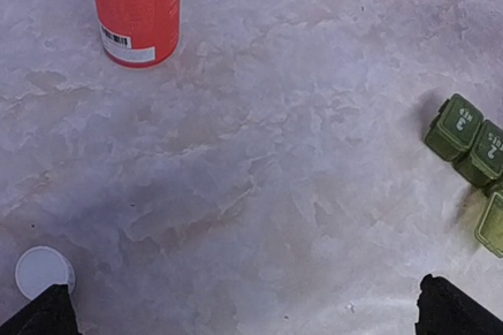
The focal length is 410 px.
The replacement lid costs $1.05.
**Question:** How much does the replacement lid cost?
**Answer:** The replacement lid costs $1.05.

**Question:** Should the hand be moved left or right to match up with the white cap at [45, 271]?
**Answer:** Left

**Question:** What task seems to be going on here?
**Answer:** Probably handling small items on a table

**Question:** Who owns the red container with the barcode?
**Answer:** Can't tell from the photo

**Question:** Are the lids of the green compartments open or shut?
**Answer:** The lids of the green compartments appear to be shut.

